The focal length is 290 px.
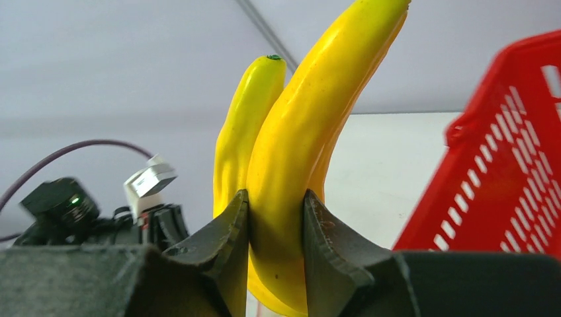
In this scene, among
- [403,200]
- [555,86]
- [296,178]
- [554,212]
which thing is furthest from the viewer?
[403,200]

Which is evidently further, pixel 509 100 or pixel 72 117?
pixel 72 117

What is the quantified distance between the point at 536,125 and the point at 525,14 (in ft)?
0.88

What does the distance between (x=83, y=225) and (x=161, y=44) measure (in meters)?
0.62

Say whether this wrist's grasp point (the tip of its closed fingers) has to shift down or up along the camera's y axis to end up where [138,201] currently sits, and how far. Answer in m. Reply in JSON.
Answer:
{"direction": "down", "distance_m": 0.036}

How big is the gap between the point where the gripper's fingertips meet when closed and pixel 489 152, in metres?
0.27

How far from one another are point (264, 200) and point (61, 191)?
1.108 feet

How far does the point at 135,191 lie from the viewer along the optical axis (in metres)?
0.36

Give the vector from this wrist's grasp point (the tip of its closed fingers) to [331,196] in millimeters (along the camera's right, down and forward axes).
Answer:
(138, 81, 587)

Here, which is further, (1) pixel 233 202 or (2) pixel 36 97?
(2) pixel 36 97

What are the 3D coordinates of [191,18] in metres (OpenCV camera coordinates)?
(-0.255, -0.413, 0.833)

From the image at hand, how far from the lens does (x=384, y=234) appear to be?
1.793 ft

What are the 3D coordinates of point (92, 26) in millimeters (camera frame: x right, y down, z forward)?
(-478, -341, 729)

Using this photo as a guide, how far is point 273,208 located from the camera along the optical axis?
4.63 inches

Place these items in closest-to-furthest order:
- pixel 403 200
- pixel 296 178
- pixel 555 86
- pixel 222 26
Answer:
1. pixel 296 178
2. pixel 555 86
3. pixel 403 200
4. pixel 222 26

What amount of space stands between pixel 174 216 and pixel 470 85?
0.66 m

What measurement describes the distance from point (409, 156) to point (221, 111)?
574 millimetres

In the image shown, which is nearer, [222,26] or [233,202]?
[233,202]

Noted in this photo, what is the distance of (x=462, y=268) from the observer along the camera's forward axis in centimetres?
3.1

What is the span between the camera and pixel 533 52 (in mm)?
300

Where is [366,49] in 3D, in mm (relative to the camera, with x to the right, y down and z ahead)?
(33, -41, 106)

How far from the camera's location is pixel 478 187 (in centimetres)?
28.2

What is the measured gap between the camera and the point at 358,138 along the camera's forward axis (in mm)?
847

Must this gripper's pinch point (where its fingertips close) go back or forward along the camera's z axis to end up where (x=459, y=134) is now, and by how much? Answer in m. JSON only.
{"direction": "forward", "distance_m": 0.125}

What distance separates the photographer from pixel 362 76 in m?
0.11

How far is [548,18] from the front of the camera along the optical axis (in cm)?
45.9

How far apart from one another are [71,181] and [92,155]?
18.28 inches
